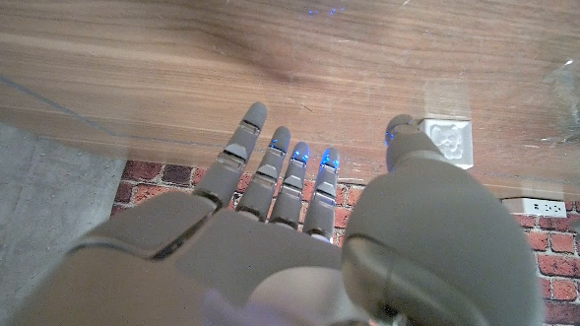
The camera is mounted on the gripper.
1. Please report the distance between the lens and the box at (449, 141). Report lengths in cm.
roughly 23.9 cm
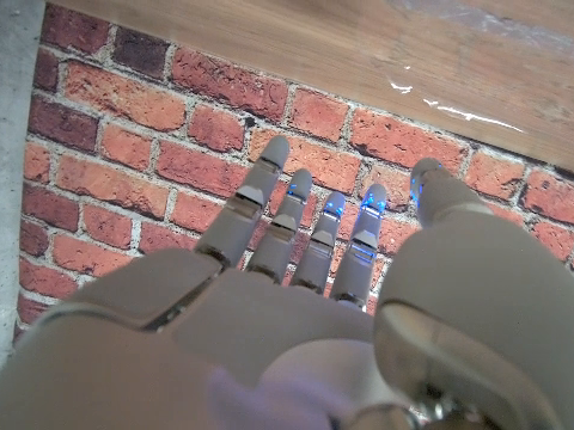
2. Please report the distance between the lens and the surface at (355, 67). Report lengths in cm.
roughly 28.2 cm
